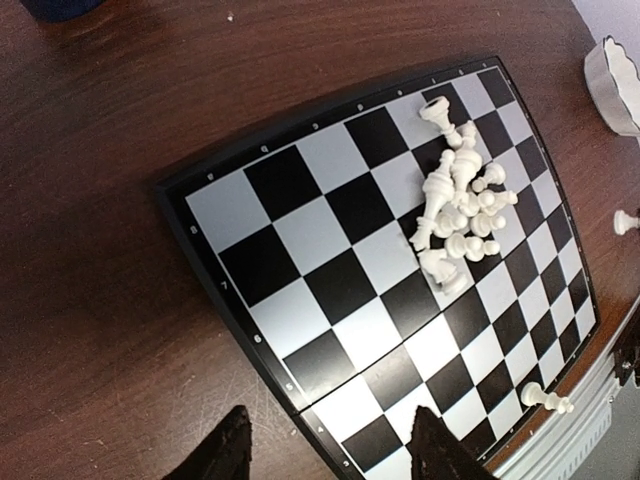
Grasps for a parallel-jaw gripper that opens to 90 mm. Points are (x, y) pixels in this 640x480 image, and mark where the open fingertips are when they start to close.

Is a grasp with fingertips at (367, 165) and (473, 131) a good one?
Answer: No

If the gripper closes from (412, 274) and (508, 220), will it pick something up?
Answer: Yes

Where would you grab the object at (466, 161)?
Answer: [[410, 273], [489, 184]]

